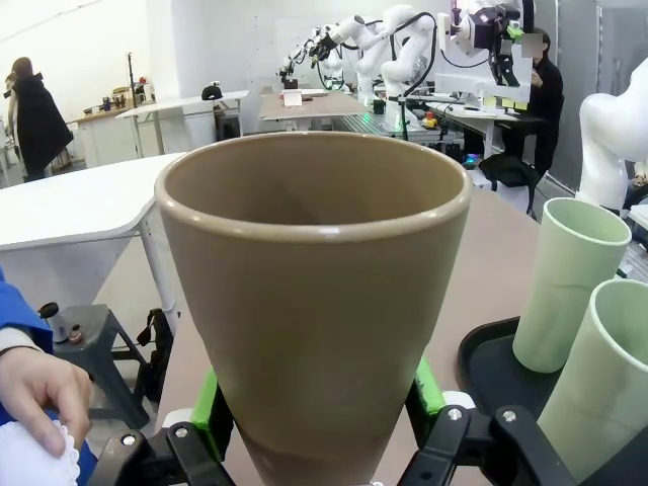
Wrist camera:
is the surface at (485, 180) behind the surface at (82, 45) depth-wise
(yes/no)

No.

Give me the depth of the surface at (137, 217). Report lengths in m. Digits only.

0.73

What is the distance between the camera and the surface at (197, 158), in m? Digits only.

0.10

What is the distance between the camera and the surface at (169, 33), in m? Digits only.

2.80

how far between the surface at (197, 158) and the surface at (137, 217)
Report lengths in m. Digits only.

0.73

If I'm looking through this camera, how far away is the surface at (104, 463), in m? Digits only.

0.07

How far does the camera sit from the surface at (115, 155), in m? Digits only.

3.35

